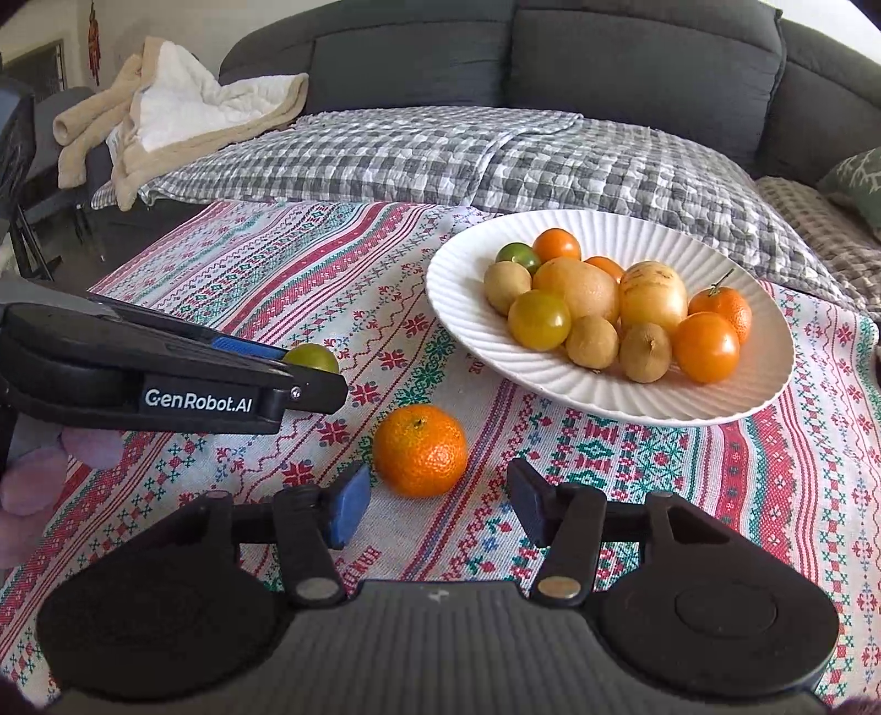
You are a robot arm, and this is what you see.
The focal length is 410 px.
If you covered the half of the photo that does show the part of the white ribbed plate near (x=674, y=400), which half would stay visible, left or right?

left

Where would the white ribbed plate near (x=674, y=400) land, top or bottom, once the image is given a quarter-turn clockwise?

bottom

